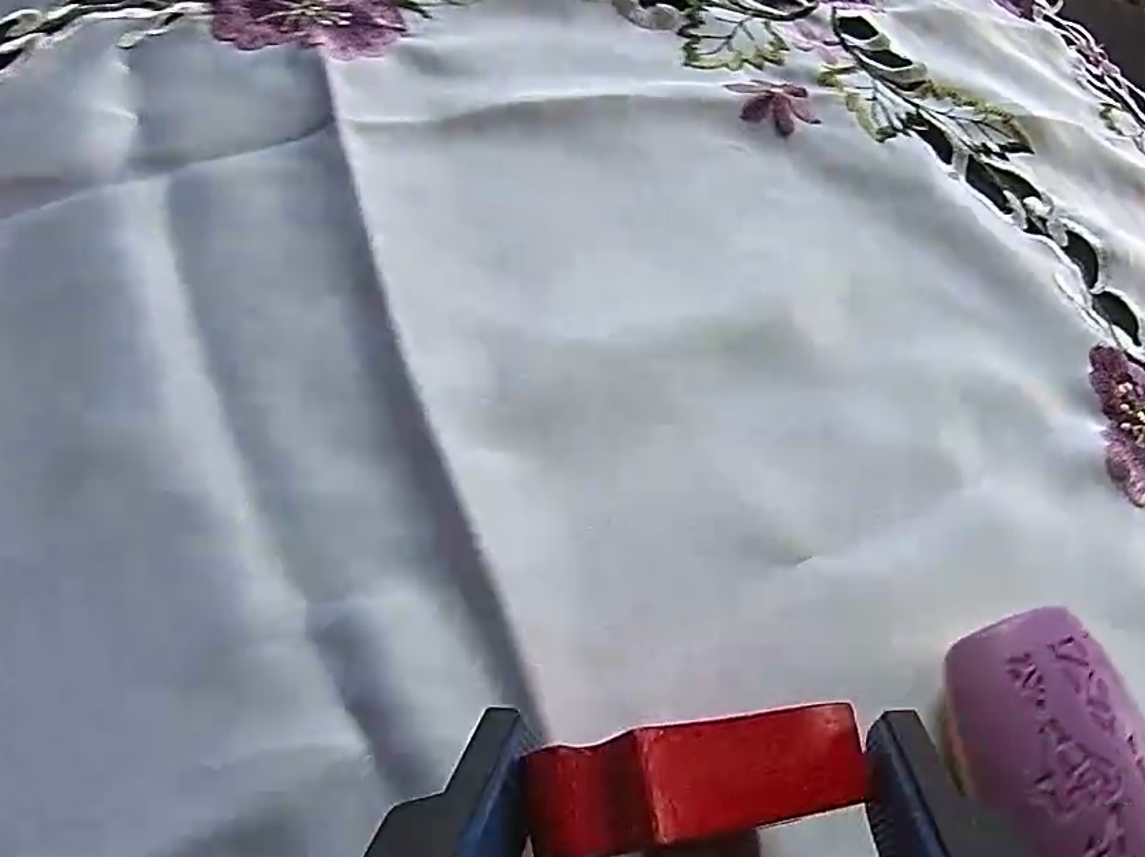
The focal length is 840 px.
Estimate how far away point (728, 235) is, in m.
0.200
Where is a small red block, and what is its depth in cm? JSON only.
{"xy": [675, 781], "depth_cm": 9.9}
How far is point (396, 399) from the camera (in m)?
0.148
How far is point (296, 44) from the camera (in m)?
0.182
